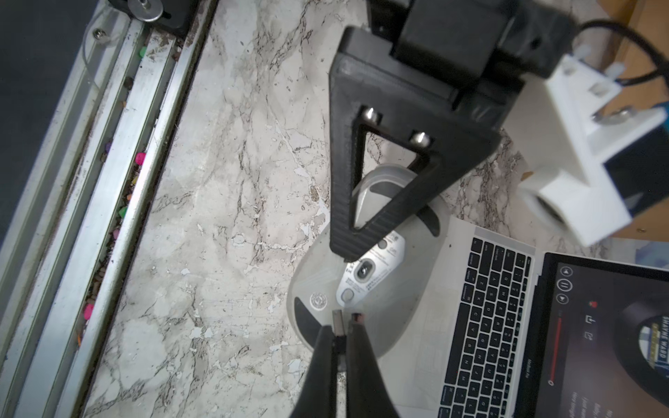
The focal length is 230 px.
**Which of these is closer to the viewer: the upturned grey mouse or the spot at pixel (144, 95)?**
upturned grey mouse

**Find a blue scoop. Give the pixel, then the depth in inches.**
Not found

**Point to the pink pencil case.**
Not visible

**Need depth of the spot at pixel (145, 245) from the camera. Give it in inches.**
9.2

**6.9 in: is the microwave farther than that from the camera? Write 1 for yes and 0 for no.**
Can't see any microwave

